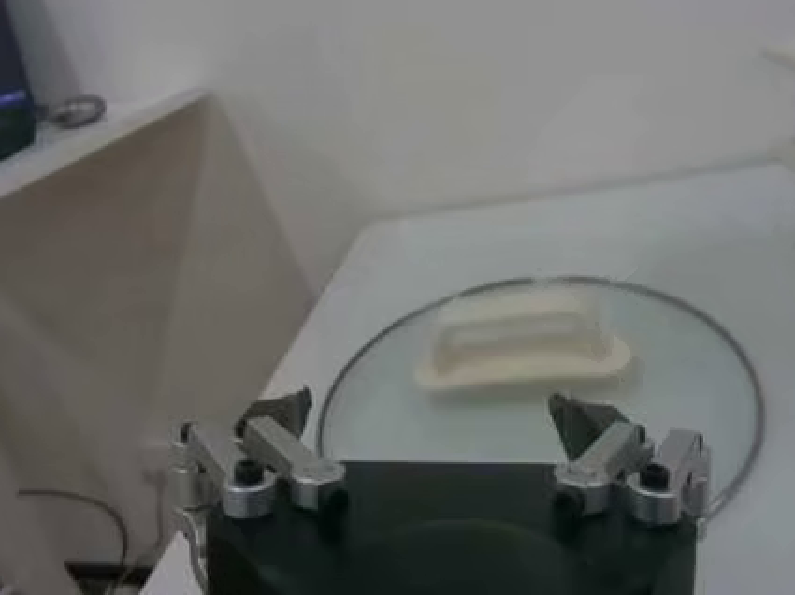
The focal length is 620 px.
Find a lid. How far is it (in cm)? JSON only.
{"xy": [689, 386], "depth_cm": 38.1}
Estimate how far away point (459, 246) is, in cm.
64.0
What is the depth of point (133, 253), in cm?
87.5
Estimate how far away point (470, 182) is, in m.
0.72
